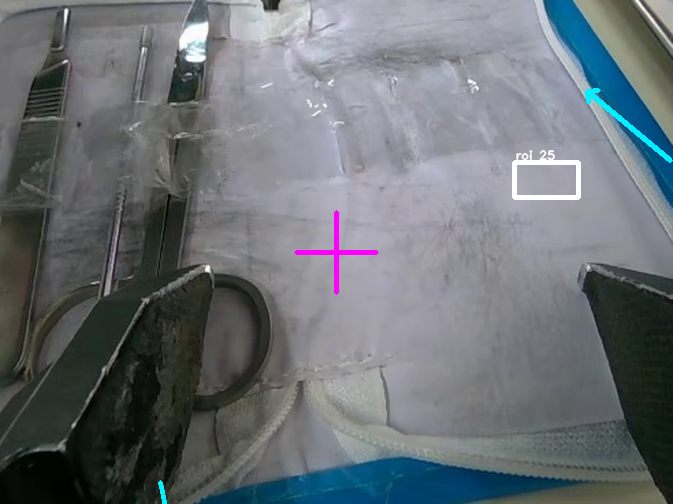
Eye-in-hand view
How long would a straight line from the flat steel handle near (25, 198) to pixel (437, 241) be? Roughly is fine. 3 inches
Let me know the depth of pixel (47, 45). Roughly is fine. 6 inches
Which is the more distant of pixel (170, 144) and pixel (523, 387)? pixel (170, 144)
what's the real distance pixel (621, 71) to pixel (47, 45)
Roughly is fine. 6 inches
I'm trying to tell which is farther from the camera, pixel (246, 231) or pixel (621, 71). pixel (621, 71)
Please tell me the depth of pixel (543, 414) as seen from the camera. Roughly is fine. 4 inches
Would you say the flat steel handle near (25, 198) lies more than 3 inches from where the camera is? yes
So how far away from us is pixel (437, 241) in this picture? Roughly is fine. 4 inches
